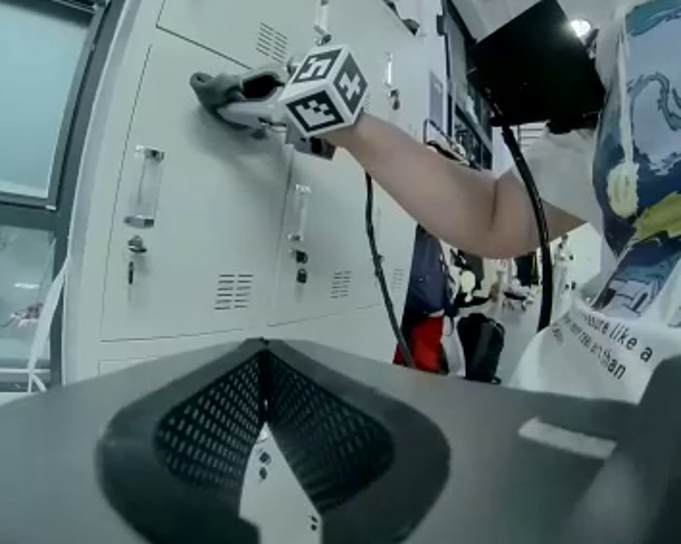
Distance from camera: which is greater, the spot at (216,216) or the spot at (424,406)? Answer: The spot at (216,216).
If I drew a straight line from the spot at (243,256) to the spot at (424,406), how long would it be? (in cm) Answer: Approximately 42.8 centimetres.
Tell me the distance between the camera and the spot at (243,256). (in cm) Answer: Approximately 46.4 centimetres.
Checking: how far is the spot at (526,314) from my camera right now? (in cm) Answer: Approximately 401.5 centimetres.
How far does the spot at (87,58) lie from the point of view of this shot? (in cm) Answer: Approximately 55.1 centimetres.
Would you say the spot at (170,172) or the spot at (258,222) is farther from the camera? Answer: The spot at (258,222).
